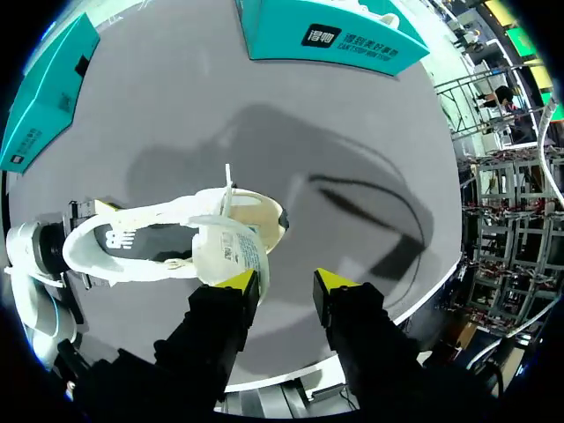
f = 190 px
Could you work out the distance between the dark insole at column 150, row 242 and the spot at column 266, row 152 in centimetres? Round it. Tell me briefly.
Roughly 22 centimetres.
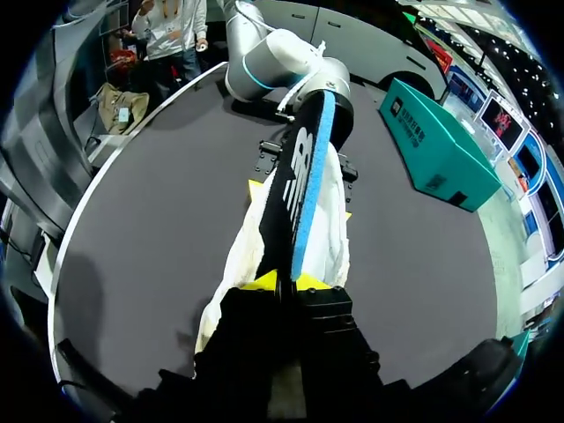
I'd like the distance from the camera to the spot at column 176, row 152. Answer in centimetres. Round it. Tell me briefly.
I'd say 28 centimetres.
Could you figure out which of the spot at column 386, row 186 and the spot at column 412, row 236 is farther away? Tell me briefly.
The spot at column 386, row 186 is the more distant one.
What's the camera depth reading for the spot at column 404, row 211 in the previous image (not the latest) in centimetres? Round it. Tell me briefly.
About 34 centimetres from the camera.
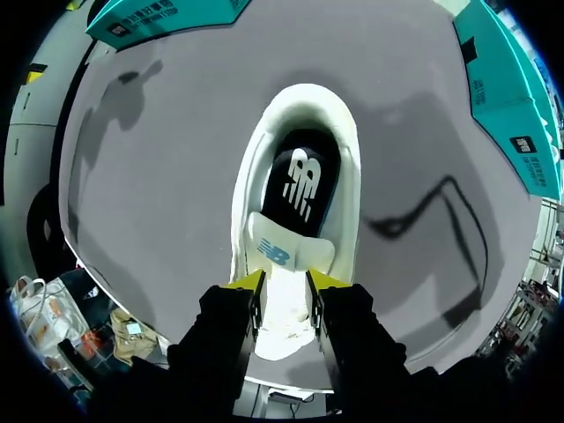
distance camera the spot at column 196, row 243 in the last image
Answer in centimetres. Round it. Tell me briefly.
Close to 22 centimetres.
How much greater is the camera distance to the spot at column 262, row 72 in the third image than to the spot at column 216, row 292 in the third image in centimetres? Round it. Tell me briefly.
The spot at column 262, row 72 in the third image is farther by 11 centimetres.
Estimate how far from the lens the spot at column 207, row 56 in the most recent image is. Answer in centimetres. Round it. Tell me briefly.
The depth is 19 centimetres.
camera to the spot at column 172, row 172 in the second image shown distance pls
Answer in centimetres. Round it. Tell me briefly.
Roughly 26 centimetres from the viewpoint.
